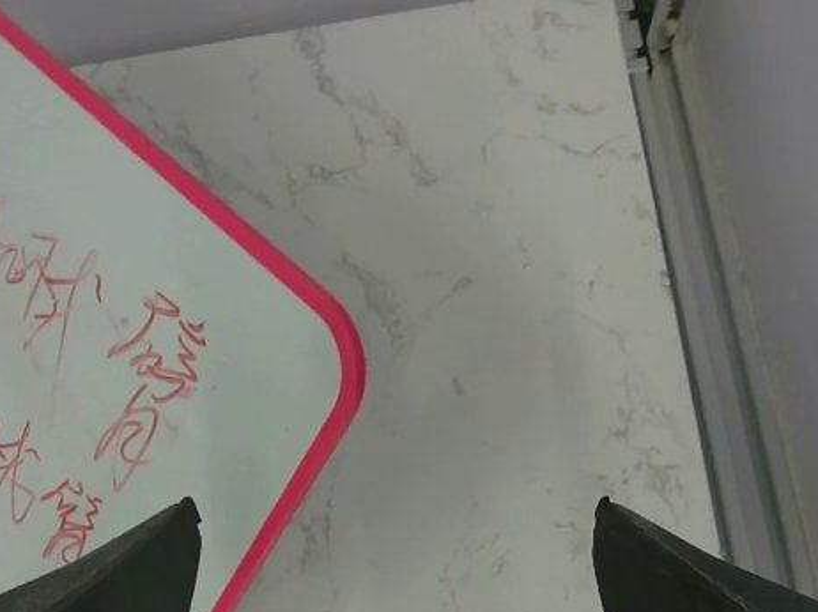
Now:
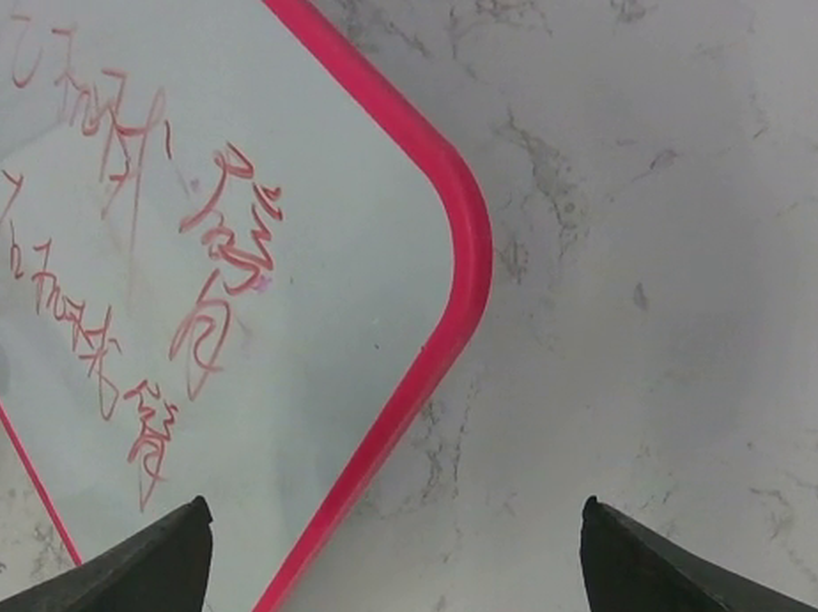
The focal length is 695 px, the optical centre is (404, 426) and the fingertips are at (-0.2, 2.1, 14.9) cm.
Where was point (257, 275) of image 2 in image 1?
[183, 386]
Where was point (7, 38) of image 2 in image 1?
out of view
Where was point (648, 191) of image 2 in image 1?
[453, 308]
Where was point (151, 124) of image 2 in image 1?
[81, 276]
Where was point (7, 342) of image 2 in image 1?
out of view
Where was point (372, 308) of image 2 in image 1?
[281, 404]
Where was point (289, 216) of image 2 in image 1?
[211, 343]
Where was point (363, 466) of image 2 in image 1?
[274, 527]
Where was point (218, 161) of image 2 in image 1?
[147, 304]
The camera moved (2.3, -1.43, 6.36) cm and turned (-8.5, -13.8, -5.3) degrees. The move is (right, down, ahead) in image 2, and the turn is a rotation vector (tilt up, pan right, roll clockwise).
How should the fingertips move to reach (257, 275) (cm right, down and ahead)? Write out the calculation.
In image 1: (183, 386)
Lens distortion: small
Without the rotation = (183, 386) rotated by (8.5, 13.8, 5.3) degrees = (364, 272)
Parallax in x = 364 - 257 = 107 px
Pixels from centre = 364 - 404 = -40 px
Depth = (focal length * move right - pixels from centre * move ahead) / parallax = (695 * 2.3 - (-40) * 6.36) / 107 = (1598.5 - (-254.4)) / 107 = 1852.9 / 107 = 17.3 cm
Right of the camera = (x - centre x) * depth / focal length = (257 - 404) * 17.3 / 695 = -3.7 cm
Down from the camera = (y - centre y) * depth / focal length = (275 - 426) * 17.3 / 695 = -3.8 cm
Offset = (right, down, depth) - fingertips = (-3.7, -3.8, 17.3) - (-0.2, 2.1, 14.9) = (-3.5, -5.9, 2.4) cm
Would closing now pinch that exact spot? no
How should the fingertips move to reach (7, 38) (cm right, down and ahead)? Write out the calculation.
In image 1: out of view, so can't triangulate
Depth by eye ≈ 24.4 cm
Right of the camera ≈ -14.1 cm
Down from the camera ≈ -13.9 cm
Offset = (right, down, depth) - fingertips = (-14.1, -13.9, 24.4) - (-0.2, 2.1, 14.9) = (-13.9, -16.0, 9.5) cm
Would closing now pinch that exact spot? no
